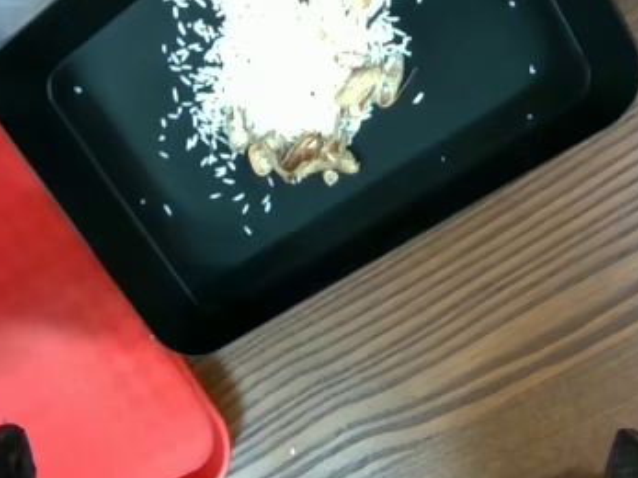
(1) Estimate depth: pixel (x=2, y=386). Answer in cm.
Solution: 38.9cm
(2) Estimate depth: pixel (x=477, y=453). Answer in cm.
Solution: 35.8cm
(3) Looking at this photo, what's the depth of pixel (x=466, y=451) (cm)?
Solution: 35.9cm
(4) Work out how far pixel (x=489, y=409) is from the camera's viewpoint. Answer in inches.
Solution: 13.7in
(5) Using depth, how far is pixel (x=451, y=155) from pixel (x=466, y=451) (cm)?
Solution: 18.0cm
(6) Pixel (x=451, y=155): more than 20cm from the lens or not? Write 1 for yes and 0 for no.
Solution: 1
